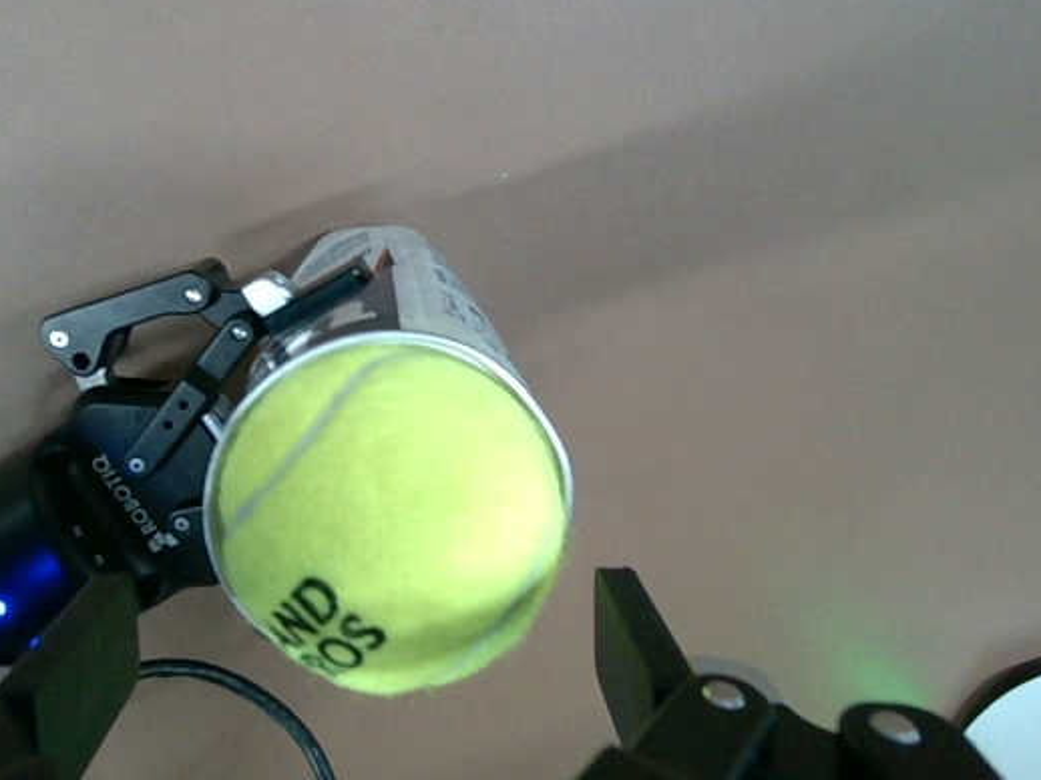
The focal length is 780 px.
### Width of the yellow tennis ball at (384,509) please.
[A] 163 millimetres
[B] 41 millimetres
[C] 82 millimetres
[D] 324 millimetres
C

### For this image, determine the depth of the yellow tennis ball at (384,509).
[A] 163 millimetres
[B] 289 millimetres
A

